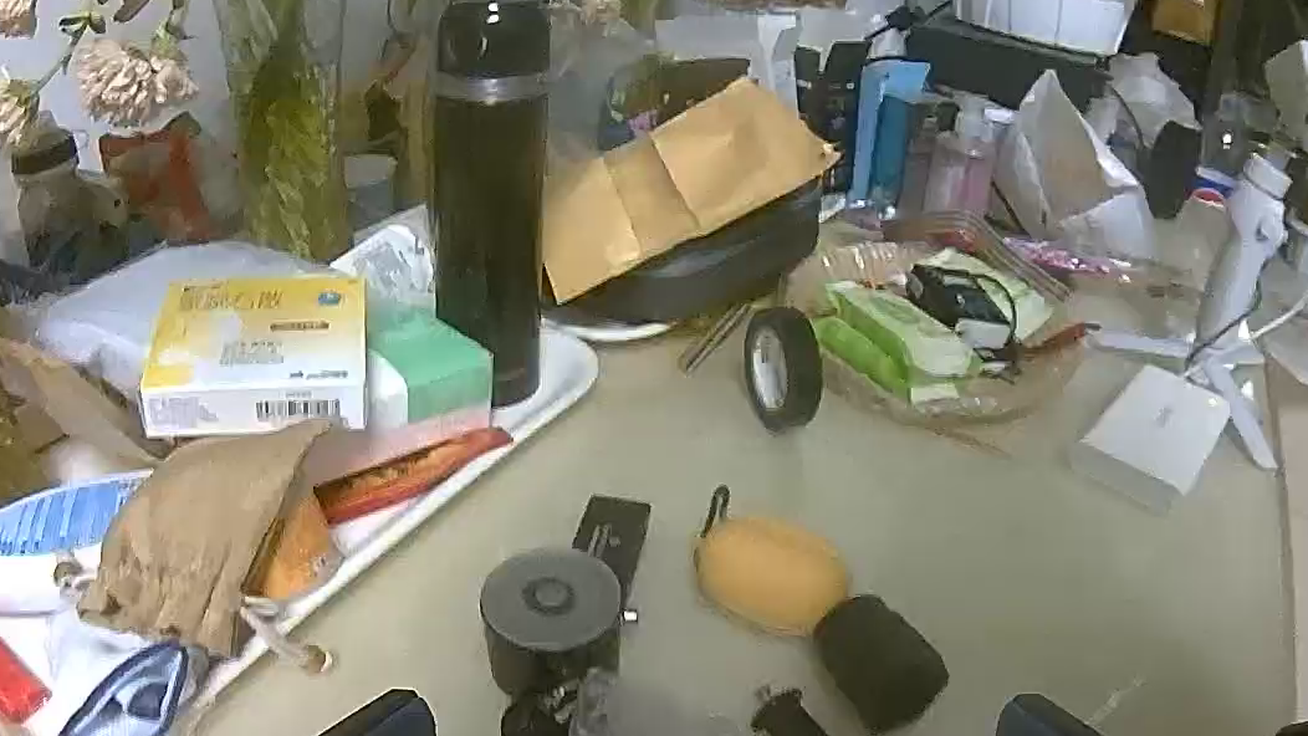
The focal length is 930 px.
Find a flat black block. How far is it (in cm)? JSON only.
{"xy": [613, 529], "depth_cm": 45.0}
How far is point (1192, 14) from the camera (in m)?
1.182
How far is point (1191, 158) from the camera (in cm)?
103.7
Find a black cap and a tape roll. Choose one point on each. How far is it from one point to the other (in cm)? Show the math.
Black cap: at (878, 663), depth ≈ 36.4 cm
Tape roll: at (782, 368), depth ≈ 53.3 cm
Offset across the image ≈ 14.3 cm
Depth offset = 53.3 − 36.4 = 16.9 cm
Straight-line distance = √(offset across the image² + depth offset²) = √(14.3² + 16.9²) = 22.1 cm
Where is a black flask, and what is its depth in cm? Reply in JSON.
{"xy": [489, 197], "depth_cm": 47.5}
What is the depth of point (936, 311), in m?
0.629
